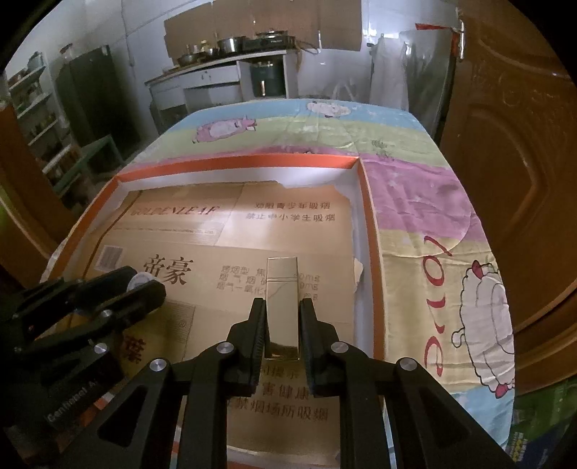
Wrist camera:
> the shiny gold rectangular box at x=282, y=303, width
16 mm.
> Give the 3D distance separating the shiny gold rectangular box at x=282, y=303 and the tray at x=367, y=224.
79 mm.
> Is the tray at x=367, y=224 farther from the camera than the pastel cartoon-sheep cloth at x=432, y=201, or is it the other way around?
The pastel cartoon-sheep cloth.
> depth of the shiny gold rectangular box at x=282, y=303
113 mm.
